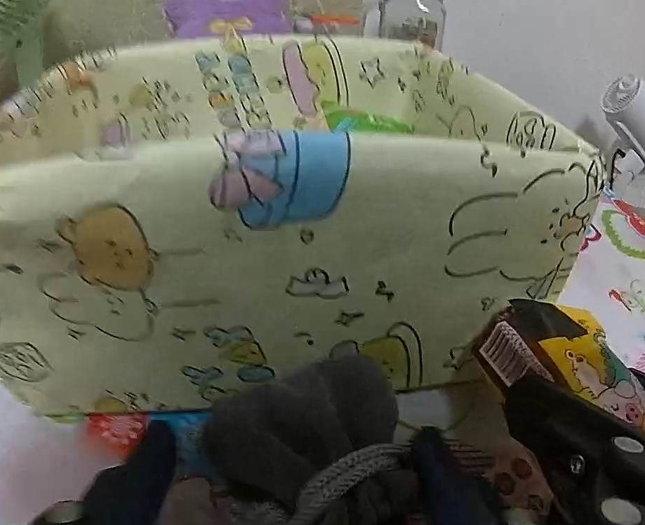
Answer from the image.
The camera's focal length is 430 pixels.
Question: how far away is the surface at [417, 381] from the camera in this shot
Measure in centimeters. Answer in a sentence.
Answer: Measured from the camera, the surface at [417, 381] is 14.6 cm away.

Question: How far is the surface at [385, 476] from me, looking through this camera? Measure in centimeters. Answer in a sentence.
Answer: The scene depth at the surface at [385, 476] is 9.2 cm.

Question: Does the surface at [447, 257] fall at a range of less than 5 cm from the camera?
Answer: no

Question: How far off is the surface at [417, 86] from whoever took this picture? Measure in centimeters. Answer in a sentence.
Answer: The camera sees the surface at [417, 86] at a depth of 21.5 cm.

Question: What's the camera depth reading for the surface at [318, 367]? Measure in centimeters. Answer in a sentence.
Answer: The surface at [318, 367] has a depth from the camera of 11.9 cm.

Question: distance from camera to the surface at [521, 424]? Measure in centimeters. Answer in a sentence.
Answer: The z-distance from the camera to the surface at [521, 424] is 10.3 cm.

